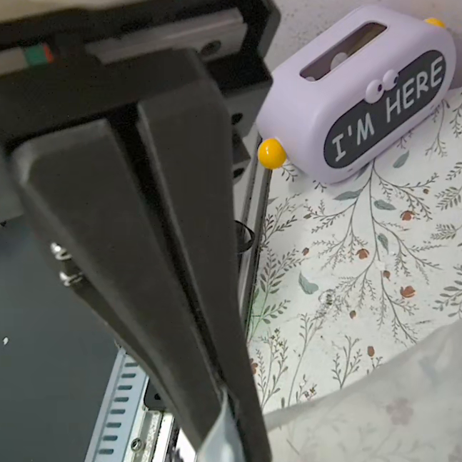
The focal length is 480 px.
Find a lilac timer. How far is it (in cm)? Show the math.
Position in the image: (359, 86)
Edge pixels: (312, 41), (390, 143)
Apparent span = √((390 − 312)² + (143 − 41)²) = 128 px
Physical span ≈ 13.2 cm
Distance = focal length × physical span / apparent span = 480 × 13.2 / 128 = 49.5 cm
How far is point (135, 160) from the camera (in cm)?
10.1
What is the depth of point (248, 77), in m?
0.124
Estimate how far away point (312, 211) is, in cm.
51.9
